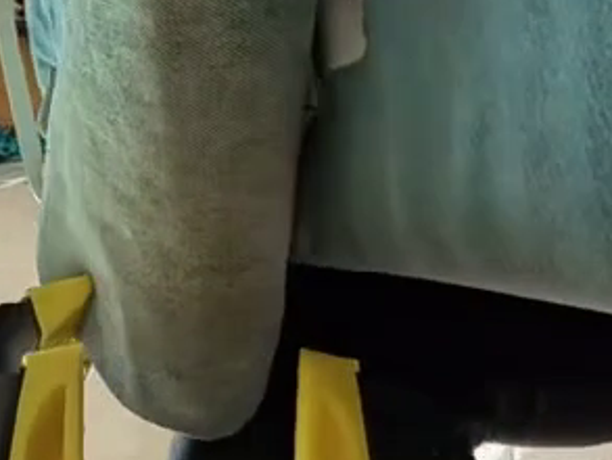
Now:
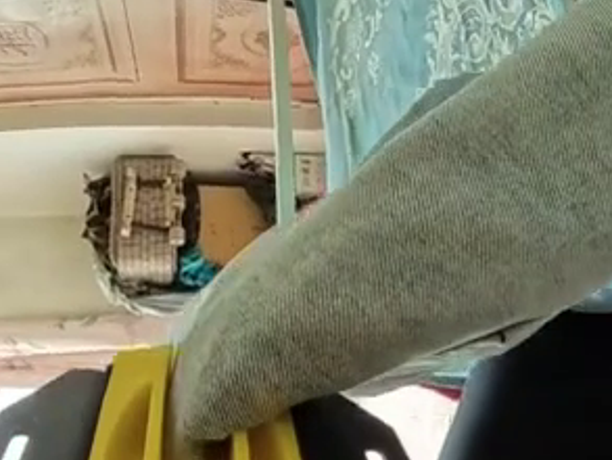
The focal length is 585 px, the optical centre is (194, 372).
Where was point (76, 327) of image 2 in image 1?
out of view
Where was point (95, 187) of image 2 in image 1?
out of view
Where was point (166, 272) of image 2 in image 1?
out of view
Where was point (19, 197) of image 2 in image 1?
out of view
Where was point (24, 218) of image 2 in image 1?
out of view
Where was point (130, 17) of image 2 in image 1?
out of view
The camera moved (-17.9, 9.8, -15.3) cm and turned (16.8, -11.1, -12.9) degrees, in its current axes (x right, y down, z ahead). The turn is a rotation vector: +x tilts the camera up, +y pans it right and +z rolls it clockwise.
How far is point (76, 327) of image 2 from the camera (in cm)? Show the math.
Same point in image 1: out of view, so can't triangulate
Depth ≈ 277.7 cm
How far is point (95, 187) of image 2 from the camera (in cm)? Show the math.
Same point in image 1: out of view, so can't triangulate
Depth ≈ 227.1 cm
